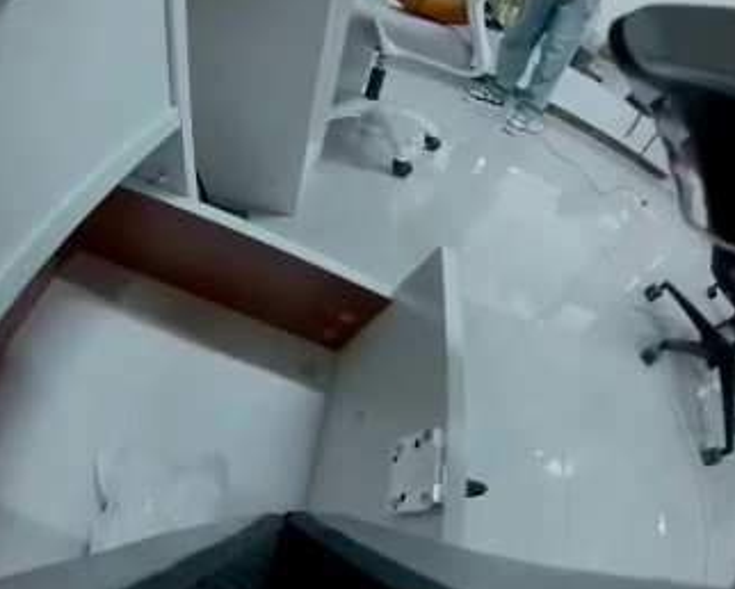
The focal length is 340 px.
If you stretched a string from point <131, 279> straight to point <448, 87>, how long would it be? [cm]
Approximately 219.5 cm.
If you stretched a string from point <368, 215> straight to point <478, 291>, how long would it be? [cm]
Approximately 35.0 cm.
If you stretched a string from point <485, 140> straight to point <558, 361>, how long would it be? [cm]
Approximately 113.8 cm.
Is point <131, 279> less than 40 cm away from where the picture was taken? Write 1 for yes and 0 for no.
1
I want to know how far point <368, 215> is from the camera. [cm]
Approximately 95.9 cm.
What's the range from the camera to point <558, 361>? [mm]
Approximately 858 mm.
